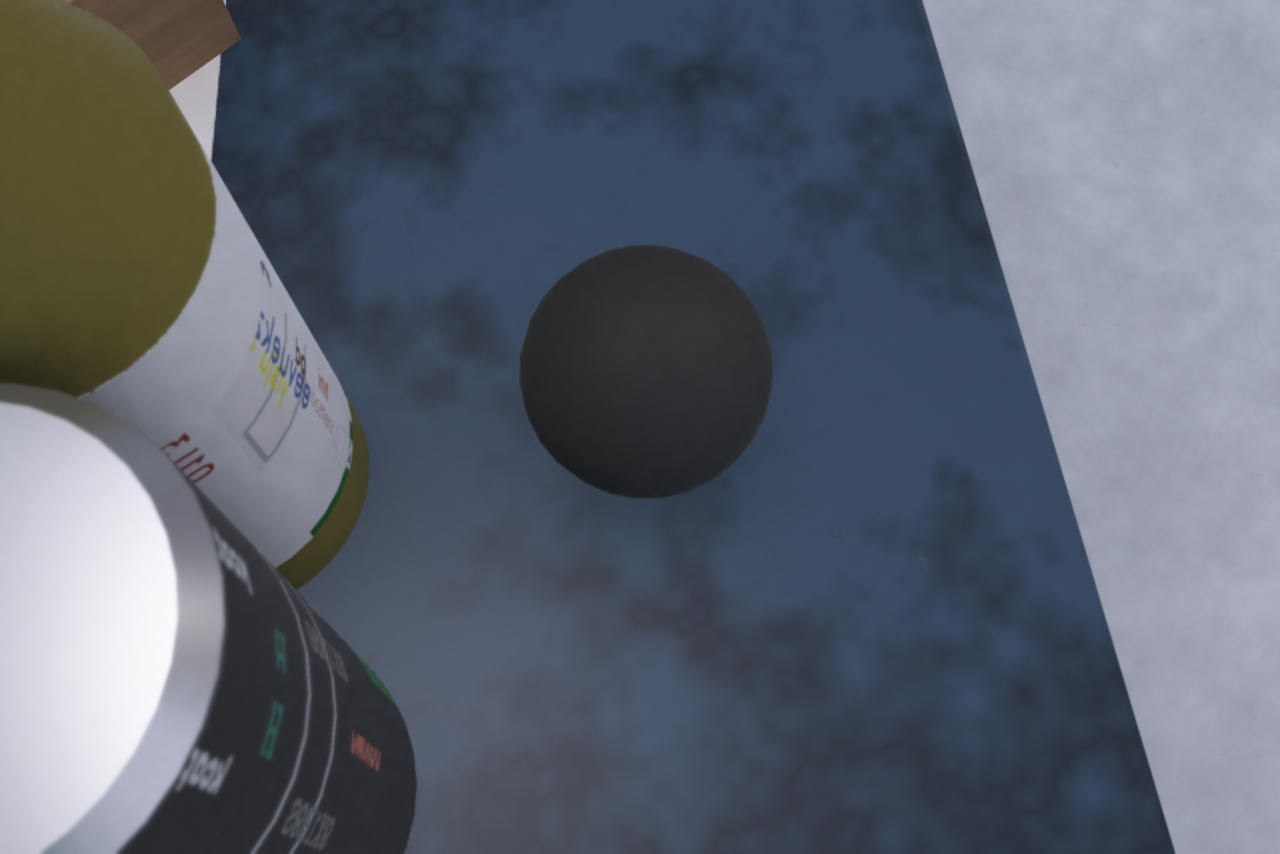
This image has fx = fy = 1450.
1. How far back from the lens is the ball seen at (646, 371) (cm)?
Close to 25.2 centimetres.
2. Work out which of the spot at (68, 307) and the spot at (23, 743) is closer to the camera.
The spot at (23, 743) is the nearer one.
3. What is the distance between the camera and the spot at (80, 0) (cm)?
It's about 30.0 centimetres away.
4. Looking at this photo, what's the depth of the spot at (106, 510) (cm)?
I'd say 16.5 centimetres.
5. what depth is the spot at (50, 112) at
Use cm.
About 17.3 centimetres.
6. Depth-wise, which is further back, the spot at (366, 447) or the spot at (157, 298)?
The spot at (366, 447) is deeper.
